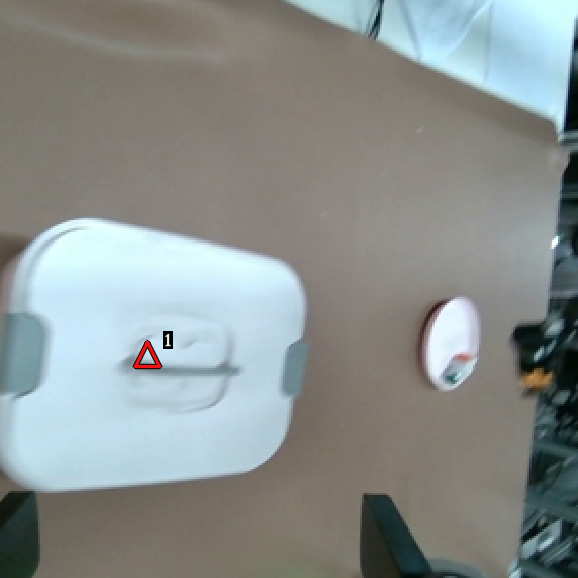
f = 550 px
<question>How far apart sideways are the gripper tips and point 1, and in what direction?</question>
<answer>It comes to 69 mm left.</answer>
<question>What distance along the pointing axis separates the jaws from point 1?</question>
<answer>Looks like 342 mm.</answer>
